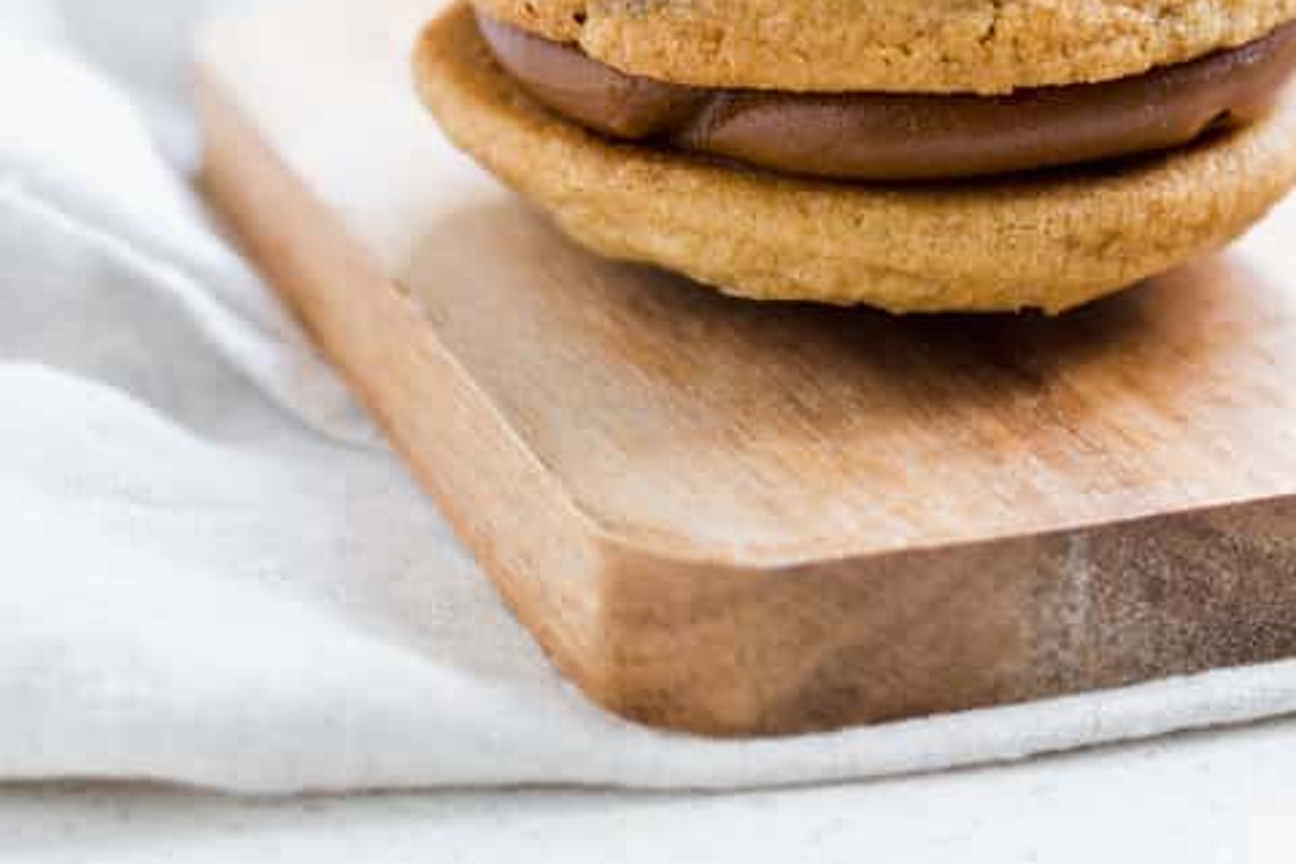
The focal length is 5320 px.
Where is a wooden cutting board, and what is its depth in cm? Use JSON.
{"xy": [967, 438], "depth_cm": 46.1}
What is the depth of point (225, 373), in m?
0.496
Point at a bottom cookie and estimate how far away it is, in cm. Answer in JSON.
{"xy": [868, 225], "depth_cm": 46.0}
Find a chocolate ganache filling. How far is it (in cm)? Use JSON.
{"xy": [905, 117], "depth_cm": 45.9}
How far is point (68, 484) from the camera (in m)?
0.469
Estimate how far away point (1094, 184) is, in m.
0.466
